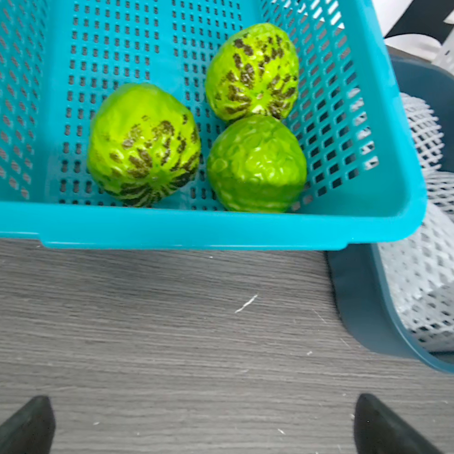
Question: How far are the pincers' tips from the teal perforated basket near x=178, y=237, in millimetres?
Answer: 63 millimetres.

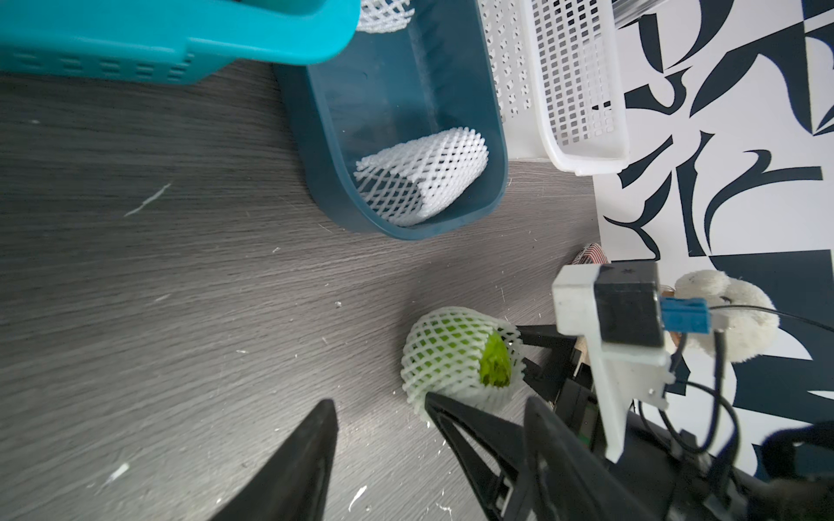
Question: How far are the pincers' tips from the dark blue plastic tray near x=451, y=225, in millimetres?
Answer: 122 millimetres.

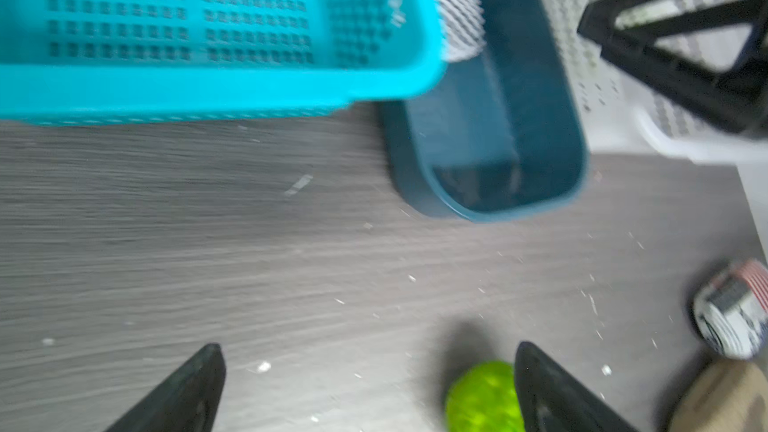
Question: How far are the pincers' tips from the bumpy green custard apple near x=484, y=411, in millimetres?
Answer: 145 millimetres.

